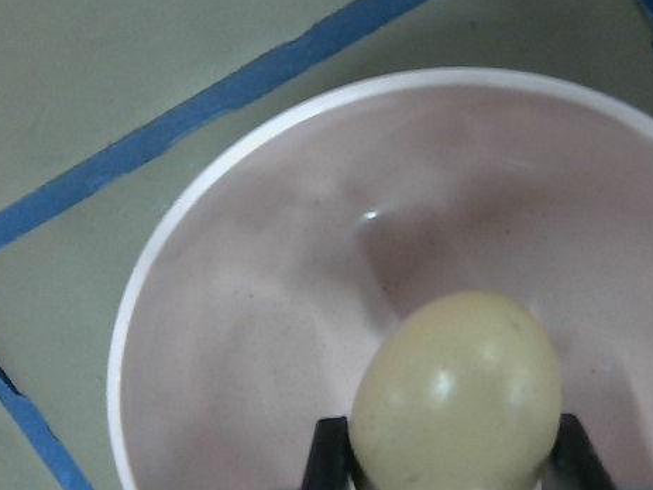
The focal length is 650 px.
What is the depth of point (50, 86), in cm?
21.2
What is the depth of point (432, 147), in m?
0.197
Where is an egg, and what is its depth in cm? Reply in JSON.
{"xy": [456, 410], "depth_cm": 14.2}
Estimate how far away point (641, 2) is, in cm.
19.8
